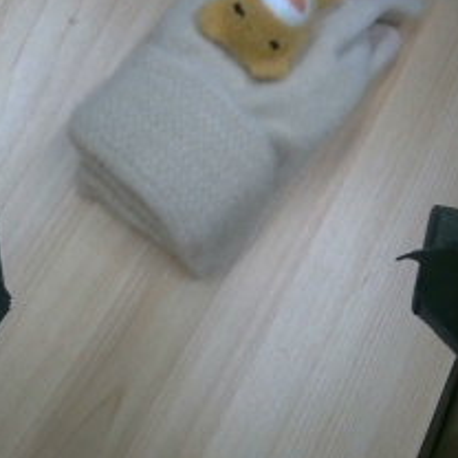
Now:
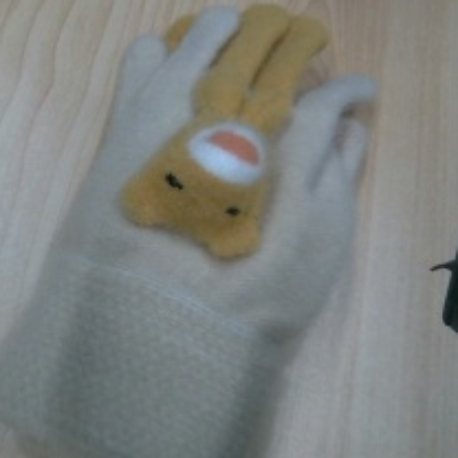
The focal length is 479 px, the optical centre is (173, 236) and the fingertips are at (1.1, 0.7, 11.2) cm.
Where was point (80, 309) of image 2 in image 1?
[149, 81]
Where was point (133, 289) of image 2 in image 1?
[189, 77]
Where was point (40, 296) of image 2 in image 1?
[123, 68]
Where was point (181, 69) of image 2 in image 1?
out of view
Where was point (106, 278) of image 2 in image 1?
[172, 65]
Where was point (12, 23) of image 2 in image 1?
out of view
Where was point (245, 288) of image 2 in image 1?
[266, 103]
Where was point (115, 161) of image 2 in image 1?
out of view
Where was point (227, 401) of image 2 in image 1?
[230, 172]
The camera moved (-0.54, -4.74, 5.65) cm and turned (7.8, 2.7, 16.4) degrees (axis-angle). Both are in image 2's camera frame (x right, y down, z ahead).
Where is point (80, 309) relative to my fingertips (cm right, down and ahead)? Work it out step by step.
In image 1: (149, 81)
Lens distortion: small
Without the rotation = (149, 81) rotated by (-7.8, -2.7, -16.4) degrees = (95, 165)
Shift in y = 165 - 309 = -144 px
Pixels from centre = 165 - 236 = -71 px
Depth = (focal length * move down - pixels from centre * move ahead) / shift = (479 * (-4.74) - (-71) * 5.65) / (-144) = (-2270.46 - (-401.15)) / (-144) = -1869.31 / (-144) = 13.0 cm
Right of the camera = (x - centre x) * depth / focal length = (80 - 173) * 13.0 / 479 = -2.5 cm
Down from the camera = (y - centre y) * depth / focal length = (309 - 236) * 13.0 / 479 = 2.0 cm
Offset = (right, down, depth) - fingertips = (-2.5, 2.0, 13.0) - (1.1, 0.7, 11.2) = (-3.6, 1.3, 1.8) cm
Between the fingers? no
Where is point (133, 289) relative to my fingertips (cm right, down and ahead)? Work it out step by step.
In image 1: (189, 77)
Lens distortion: small
Without the rotation = (189, 77) rotated by (-7.8, -2.7, -16.4) degrees = (132, 151)
Shift in y = 151 - 289 = -138 px
Pixels from centre = 151 - 236 = -85 px
Depth = (focal length * move down - pixels from centre * move ahead) / shift = (479 * (-4.74) - (-85) * 5.65) / (-138) = (-2270.46 - (-480.25)) / (-138) = -1790.21 / (-138) = 13.0 cm
Right of the camera = (x - centre x) * depth / focal length = (133 - 173) * 13.0 / 479 = -1.1 cm
Down from the camera = (y - centre y) * depth / focal length = (289 - 236) * 13.0 / 479 = 1.4 cm
Offset = (right, down, depth) - fingertips = (-1.1, 1.4, 13.0) - (1.1, 0.7, 11.2) = (-2.2, 0.7, 1.8) cm
Between the fingers? maybe
